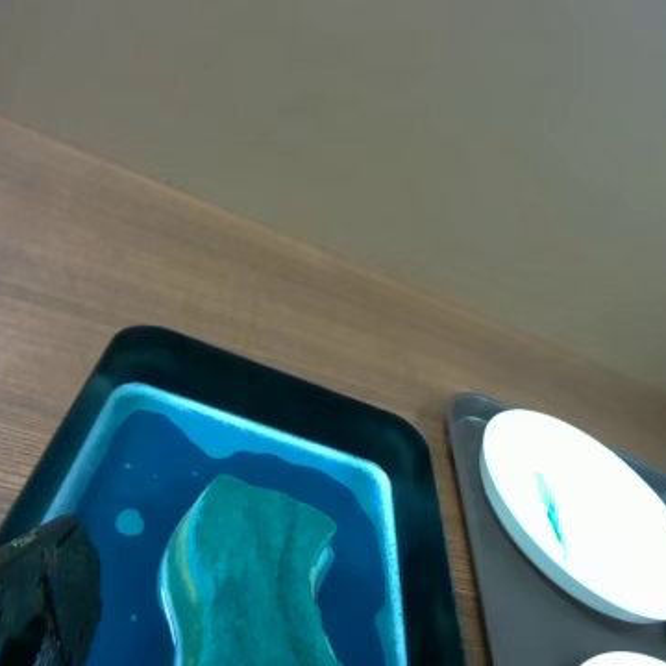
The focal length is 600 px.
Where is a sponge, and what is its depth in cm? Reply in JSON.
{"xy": [258, 574], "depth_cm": 24.5}
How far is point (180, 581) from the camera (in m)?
0.24
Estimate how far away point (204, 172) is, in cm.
56.9
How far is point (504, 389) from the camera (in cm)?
56.9
